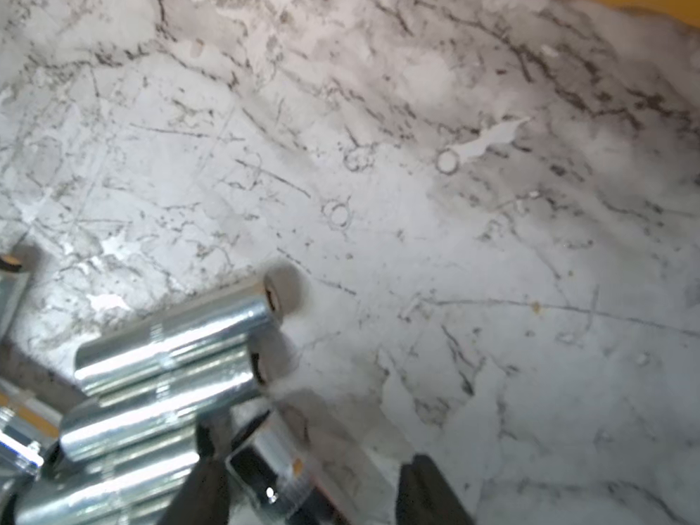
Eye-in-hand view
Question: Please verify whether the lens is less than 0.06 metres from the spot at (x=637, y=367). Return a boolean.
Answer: False

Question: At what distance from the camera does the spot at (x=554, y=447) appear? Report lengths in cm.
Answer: Close to 11.4 centimetres.

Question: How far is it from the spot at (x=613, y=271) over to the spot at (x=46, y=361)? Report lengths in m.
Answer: It's about 0.135 metres.

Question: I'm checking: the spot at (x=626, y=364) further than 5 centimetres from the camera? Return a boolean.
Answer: True

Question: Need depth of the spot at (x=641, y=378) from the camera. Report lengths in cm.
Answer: 11.2 centimetres or so.

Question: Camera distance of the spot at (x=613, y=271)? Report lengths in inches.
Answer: Looks like 4.3 inches.

